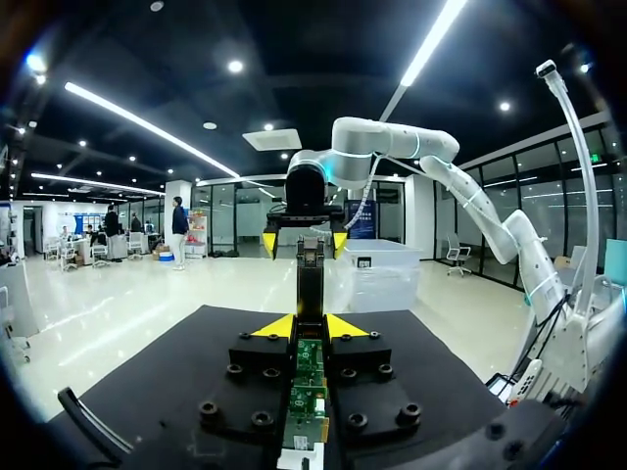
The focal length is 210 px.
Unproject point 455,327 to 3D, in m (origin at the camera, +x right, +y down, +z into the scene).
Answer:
(1.532, 0.978, 1.722)

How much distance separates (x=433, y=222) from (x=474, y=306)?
348.7 cm

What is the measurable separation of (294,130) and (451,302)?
365.1 cm

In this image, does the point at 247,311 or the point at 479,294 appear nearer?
the point at 247,311

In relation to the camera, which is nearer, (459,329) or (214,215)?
(459,329)

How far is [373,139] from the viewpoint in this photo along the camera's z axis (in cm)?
43.5

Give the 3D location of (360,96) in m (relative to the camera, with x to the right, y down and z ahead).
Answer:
(0.607, -1.923, 2.266)

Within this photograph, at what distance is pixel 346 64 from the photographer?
5.409 feet

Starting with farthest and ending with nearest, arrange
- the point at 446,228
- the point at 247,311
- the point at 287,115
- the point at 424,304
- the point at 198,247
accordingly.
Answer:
the point at 198,247
the point at 446,228
the point at 287,115
the point at 424,304
the point at 247,311

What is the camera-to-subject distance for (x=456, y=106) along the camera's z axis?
195.7 cm

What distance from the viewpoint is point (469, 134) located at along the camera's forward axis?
2.589 m

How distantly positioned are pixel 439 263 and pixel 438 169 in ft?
18.812

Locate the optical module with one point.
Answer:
(309, 378)

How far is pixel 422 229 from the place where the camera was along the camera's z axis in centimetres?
507.4

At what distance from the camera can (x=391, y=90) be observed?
6.628 ft

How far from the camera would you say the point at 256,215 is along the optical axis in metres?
5.720

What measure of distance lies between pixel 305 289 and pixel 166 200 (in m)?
6.714

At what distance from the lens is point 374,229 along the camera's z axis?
16.424ft
